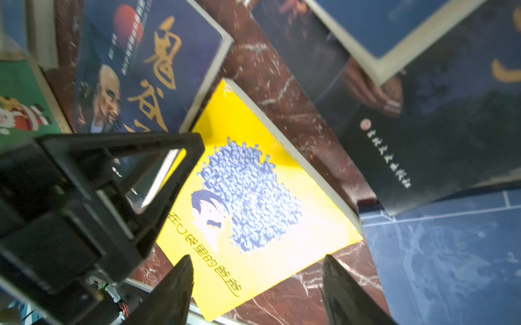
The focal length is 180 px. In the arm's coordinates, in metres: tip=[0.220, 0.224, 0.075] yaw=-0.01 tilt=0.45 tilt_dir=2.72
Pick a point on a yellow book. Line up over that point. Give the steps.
Yellow book: pixel (254, 197)
Where the gripper would land: (285, 209)
Gap right in the image: about -0.027 m
Gap up in the image: about 0.005 m
Image right, in the arm's axes = (cos(yaw), sin(yaw)) = (cos(-0.01), sin(-0.01)) = (1.000, -0.010)
Image up, in the arm's axes = (-sin(yaw), cos(yaw)) = (0.010, 1.000)
Move = gap right * image right + gap up * image up = -0.027 * (1.000, -0.010) + 0.005 * (0.010, 1.000) = (-0.027, 0.005) m
New position = tip + move = (0.220, 0.224) + (-0.027, 0.005) = (0.193, 0.229) m
Distance to move = sqrt((-0.027)^2 + 0.005^2) = 0.027 m
Lined up to begin with (within 0.02 m)? 0.027 >= 0.02, so no
